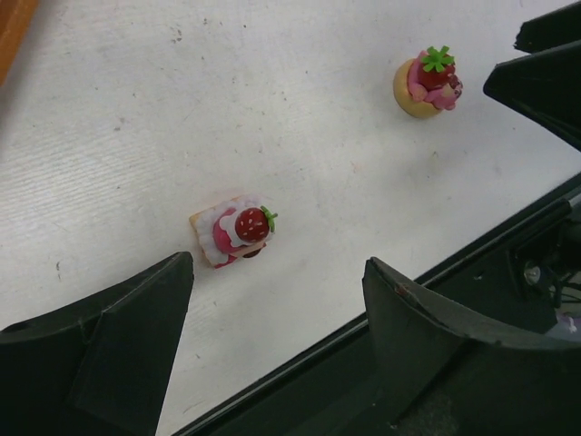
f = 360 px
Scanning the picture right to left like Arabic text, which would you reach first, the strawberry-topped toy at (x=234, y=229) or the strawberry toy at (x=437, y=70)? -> the strawberry toy
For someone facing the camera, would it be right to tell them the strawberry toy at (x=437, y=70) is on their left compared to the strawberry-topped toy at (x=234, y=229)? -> yes
